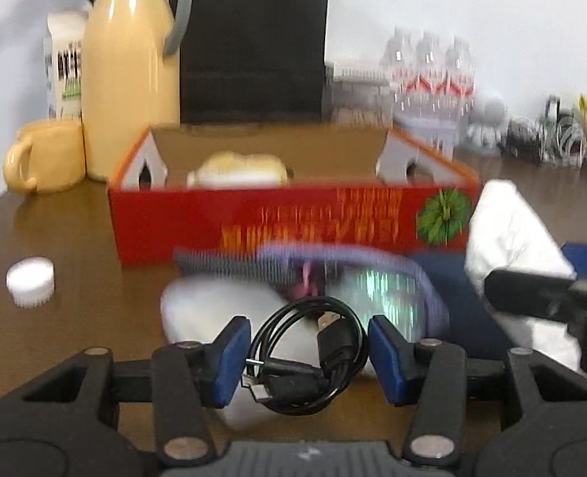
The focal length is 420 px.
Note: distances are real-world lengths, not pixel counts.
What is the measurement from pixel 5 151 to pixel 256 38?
56.8 cm

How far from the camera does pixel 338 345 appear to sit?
0.14 meters

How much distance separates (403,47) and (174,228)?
0.60 metres

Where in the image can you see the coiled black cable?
(308, 364)

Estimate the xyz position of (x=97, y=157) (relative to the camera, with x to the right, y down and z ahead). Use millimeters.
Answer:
(-259, -104, 504)

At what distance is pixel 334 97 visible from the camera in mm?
641

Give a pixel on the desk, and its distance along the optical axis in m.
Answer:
[32,341], 0.240 m

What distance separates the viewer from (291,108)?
0.65 meters

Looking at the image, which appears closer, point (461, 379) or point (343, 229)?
point (461, 379)

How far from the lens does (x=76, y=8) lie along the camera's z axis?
2.026ft

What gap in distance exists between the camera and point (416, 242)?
0.37m

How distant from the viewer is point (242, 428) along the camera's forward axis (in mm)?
201

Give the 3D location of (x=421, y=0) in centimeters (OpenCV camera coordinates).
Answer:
(24.4, -45.7, 69.0)

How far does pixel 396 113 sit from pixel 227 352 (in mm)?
706

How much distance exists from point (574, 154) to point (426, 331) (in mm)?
799

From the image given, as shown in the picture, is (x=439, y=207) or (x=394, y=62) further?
(x=394, y=62)

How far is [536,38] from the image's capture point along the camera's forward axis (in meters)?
0.74

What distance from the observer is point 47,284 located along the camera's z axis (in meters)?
0.28

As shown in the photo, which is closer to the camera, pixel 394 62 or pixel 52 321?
pixel 52 321
